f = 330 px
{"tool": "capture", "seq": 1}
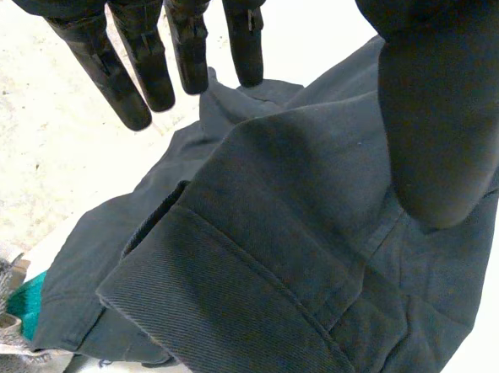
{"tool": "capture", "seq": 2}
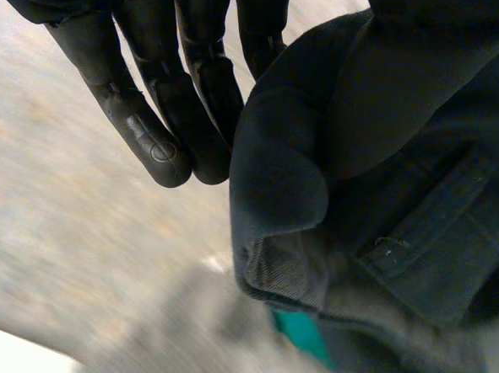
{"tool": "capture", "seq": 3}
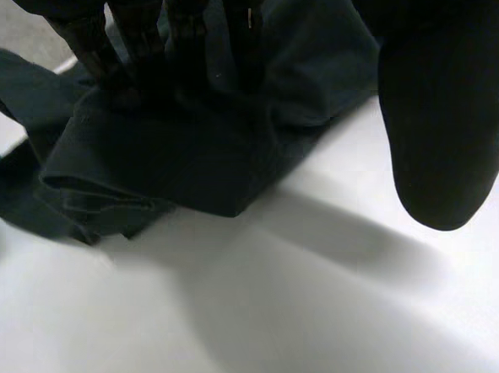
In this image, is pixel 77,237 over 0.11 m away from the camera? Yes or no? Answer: Yes
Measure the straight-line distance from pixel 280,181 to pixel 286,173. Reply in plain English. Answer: It's about 0.007 m.
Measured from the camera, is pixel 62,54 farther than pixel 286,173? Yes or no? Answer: Yes
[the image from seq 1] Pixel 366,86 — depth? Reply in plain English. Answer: Depth: 0.304 m.
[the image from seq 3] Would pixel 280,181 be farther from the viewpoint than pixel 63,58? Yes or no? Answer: No
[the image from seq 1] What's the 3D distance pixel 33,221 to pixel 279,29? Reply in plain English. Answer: My estimate is 0.649 m.
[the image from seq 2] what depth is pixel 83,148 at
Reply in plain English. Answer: About 0.539 m from the camera.
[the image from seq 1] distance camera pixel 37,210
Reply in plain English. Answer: About 0.608 m.
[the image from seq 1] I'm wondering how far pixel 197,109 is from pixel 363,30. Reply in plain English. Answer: The distance is about 0.349 m.
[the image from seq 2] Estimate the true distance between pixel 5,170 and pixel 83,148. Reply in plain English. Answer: approx 0.119 m
